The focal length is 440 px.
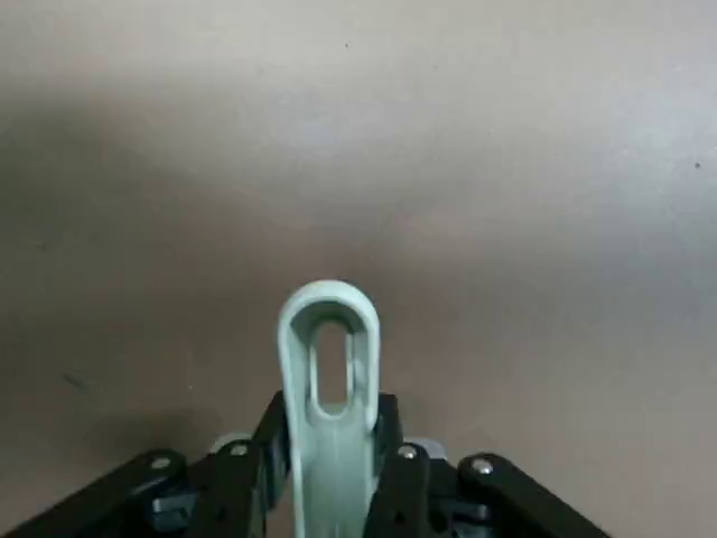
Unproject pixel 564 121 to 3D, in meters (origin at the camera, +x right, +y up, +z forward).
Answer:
(0.126, 0.095, 0.267)

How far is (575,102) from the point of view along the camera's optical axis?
26.9 cm

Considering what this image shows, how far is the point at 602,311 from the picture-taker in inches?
9.89

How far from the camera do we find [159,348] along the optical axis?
0.255 m

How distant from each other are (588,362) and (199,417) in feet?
0.739

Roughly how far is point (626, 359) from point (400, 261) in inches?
5.55

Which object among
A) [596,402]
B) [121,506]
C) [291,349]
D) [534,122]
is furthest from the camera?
[534,122]

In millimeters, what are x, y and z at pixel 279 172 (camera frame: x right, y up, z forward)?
(-50, 63, 268)

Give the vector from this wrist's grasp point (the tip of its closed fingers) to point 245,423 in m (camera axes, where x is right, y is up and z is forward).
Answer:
(-0.057, -0.034, 0.092)

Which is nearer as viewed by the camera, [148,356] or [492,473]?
[492,473]

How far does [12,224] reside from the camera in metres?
0.268

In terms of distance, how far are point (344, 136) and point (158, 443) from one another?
0.697 ft

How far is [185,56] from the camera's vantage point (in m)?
0.280

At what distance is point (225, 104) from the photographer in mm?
275

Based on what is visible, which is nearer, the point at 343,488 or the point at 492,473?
the point at 492,473

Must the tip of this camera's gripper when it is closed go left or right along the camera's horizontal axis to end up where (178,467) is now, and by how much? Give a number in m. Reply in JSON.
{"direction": "left", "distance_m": 0.036}

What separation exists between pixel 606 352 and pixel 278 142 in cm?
23.1

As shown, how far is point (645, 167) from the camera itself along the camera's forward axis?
0.859 feet

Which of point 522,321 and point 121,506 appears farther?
point 522,321

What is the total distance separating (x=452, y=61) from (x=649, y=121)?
12.7 cm

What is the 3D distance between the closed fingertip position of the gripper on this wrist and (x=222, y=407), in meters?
0.120

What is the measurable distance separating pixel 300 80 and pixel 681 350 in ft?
0.917

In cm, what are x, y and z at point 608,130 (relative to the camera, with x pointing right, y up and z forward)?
(15.3, 8.9, 26.6)

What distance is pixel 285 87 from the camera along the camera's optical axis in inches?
10.83

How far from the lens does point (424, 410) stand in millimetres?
246

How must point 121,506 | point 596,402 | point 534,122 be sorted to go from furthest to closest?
point 534,122
point 596,402
point 121,506

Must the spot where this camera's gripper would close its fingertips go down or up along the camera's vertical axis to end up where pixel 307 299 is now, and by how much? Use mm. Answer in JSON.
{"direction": "up", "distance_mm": 44}
